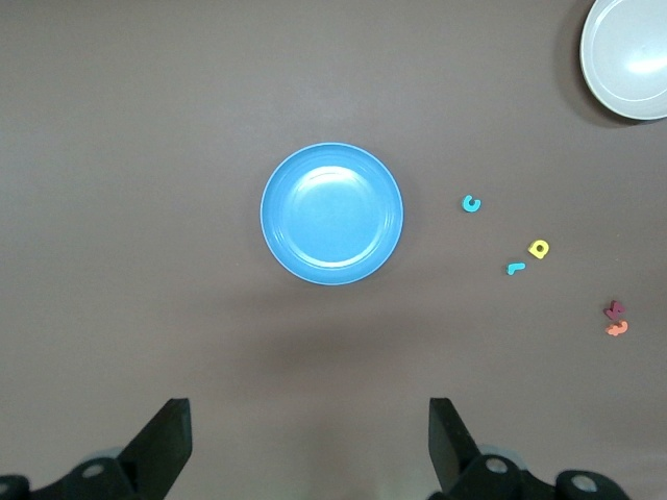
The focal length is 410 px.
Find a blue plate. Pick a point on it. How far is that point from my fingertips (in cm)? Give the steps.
Where the fingertips would meet: pixel (311, 407), depth ≈ 16.4 cm
Blue plate: pixel (331, 205), depth ≈ 57.6 cm
Forward = object depth − fingertip depth = 57.6 − 16.4 = 41.2 cm
Right of the fingertips ≈ 0.3 cm
Down from the fingertips ≈ -13.2 cm
Total distance = √(forward² + right² + down²) = √(41.2² + 0.3² + (-13.2)²) = 43.3 cm
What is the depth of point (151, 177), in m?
0.570
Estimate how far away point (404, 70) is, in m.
0.553
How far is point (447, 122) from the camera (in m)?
0.566
